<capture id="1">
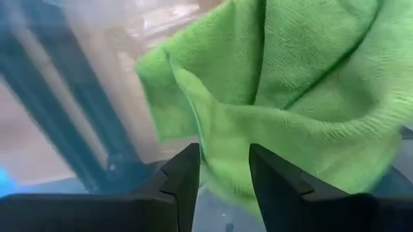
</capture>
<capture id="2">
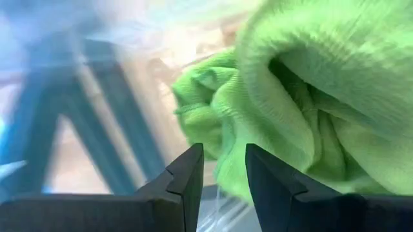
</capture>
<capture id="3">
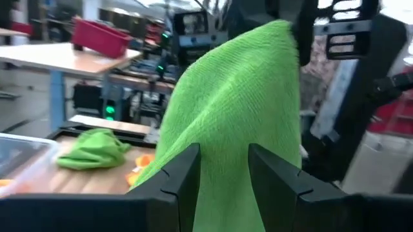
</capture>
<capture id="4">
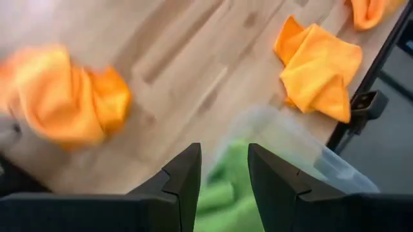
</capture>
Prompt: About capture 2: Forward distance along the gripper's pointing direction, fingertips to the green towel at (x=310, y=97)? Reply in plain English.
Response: Depth-wise, along the approach, the green towel at (x=310, y=97) lies in front of the fingers by 2.9 cm.

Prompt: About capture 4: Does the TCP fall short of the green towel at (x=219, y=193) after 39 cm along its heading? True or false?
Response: False

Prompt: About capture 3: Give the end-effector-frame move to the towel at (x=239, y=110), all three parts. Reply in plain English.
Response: Relative to the jaws and in their own frame, the towel at (x=239, y=110) is 0.6 cm right, 2.1 cm up and 0.9 cm forward.

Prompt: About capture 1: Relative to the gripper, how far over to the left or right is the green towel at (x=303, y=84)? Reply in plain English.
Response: For the fingers to line up with the green towel at (x=303, y=84), the hand should shift 5.6 cm right.

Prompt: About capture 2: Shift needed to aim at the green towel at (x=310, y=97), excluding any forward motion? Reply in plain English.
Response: Aligning the claw with the green towel at (x=310, y=97) in the gripper's own frame takes 5.3 cm right and 2.4 cm up.

